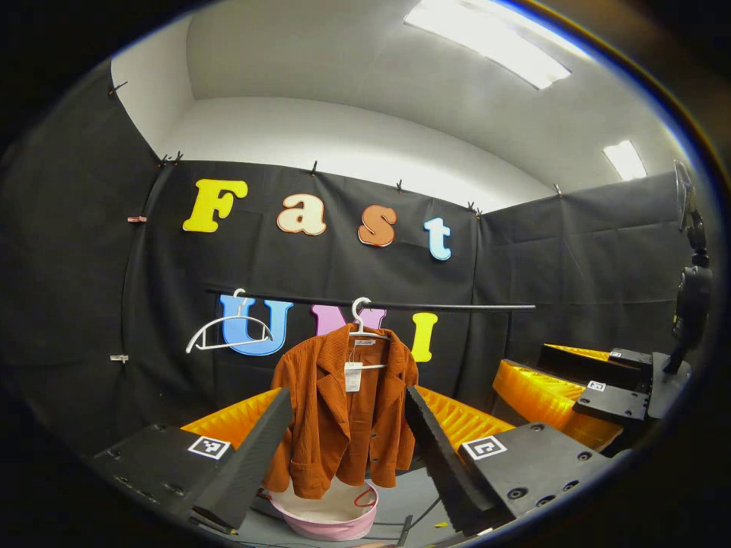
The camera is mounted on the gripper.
Question: Tell me the distance between the camera and the spot at pixel (189, 355). No need to be exact. Write numbers in words.
Answer: eighty-two centimetres

Question: The spot at pixel (237, 151) is how far from the spot at pixel (312, 222)? No need to be exact. Write numbers in words.
Answer: eighty-nine centimetres

Question: I need to know if the spot at pixel (326, 155) is closer than 200 centimetres to the camera.
Answer: yes

Question: Determine whether the spot at pixel (243, 387) or the spot at pixel (237, 151) is closer to the camera.
Answer: the spot at pixel (243, 387)

